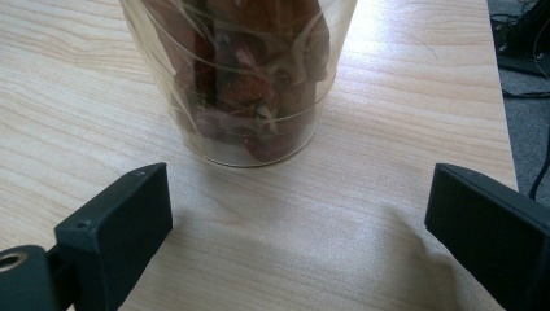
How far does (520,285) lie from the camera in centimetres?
6.2

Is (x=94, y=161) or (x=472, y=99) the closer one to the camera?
(x=94, y=161)

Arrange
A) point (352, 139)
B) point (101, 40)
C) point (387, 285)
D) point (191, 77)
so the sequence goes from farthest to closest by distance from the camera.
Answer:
point (101, 40) → point (352, 139) → point (387, 285) → point (191, 77)

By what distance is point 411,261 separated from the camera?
0.10 meters

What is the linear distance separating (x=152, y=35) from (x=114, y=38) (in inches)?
4.09

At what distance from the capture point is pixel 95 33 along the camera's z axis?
0.15 metres

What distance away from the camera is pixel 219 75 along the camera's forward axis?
0.228ft

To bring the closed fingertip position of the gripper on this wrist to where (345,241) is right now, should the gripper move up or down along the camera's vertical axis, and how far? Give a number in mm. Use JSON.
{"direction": "down", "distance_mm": 24}

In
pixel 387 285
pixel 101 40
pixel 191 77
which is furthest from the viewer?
pixel 101 40

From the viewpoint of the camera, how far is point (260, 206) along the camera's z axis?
0.342 ft

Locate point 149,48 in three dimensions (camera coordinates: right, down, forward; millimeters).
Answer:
(-31, -27, 71)

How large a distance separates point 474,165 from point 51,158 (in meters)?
0.17

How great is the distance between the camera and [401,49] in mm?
151

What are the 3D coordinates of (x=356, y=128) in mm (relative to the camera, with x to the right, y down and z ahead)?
(36, -12, 124)

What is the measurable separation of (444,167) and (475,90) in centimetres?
8.4

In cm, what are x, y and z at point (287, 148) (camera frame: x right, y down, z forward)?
(0.5, -0.3, 10.9)

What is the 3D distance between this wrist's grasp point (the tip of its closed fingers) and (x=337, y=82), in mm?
54

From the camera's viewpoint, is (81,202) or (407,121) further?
(407,121)

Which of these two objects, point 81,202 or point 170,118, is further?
point 170,118

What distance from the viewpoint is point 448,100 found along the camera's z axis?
13.4 centimetres

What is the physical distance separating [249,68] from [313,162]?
5.7 cm

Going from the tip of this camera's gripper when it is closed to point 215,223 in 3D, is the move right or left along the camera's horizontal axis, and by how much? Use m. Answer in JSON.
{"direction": "left", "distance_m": 0.030}

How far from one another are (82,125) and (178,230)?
6.5cm

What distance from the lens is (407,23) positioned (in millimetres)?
163

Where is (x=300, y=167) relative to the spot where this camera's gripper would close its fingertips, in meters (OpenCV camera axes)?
(0.002, -0.001, 0.001)

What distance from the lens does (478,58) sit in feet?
0.49
